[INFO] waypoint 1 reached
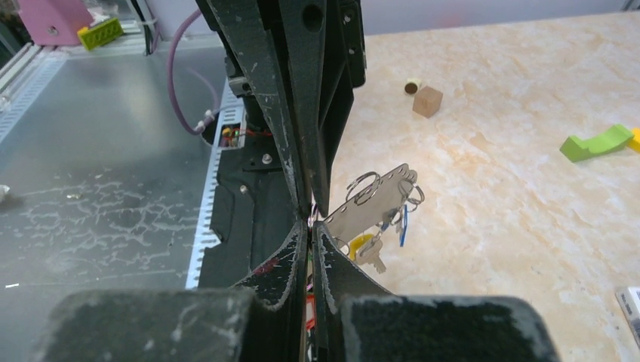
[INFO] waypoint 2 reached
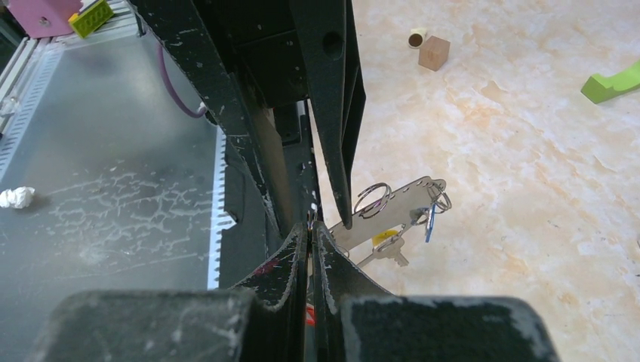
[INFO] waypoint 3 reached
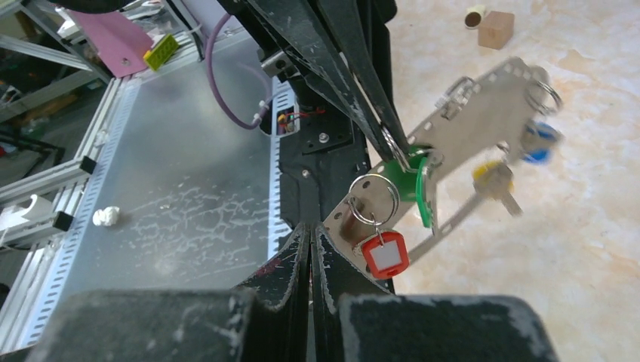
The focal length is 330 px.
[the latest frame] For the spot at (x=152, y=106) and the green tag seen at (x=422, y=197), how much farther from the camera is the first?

It's 20.5 inches farther away.

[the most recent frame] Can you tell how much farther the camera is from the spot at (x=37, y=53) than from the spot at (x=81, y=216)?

Looks like 69.6 inches.

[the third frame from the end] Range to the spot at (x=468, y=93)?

That's 20.4 inches.

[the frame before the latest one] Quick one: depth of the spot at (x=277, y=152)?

Somewhere near 6.5 inches.

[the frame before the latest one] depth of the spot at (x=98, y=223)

Somewhere near 16.2 inches.

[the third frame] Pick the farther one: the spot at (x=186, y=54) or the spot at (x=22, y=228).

the spot at (x=186, y=54)

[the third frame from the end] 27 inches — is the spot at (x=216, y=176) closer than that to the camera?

yes

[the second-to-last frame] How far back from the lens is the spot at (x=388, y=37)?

I'd estimate 20.2 inches.

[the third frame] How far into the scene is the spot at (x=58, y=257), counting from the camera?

Close to 20.2 inches.

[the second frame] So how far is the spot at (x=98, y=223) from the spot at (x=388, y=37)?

approx 19.3 inches

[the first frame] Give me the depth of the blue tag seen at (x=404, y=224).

That's 14.5 inches.

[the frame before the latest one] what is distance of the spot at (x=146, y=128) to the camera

19.3 inches or so.

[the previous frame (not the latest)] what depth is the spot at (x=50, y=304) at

14.3 inches.

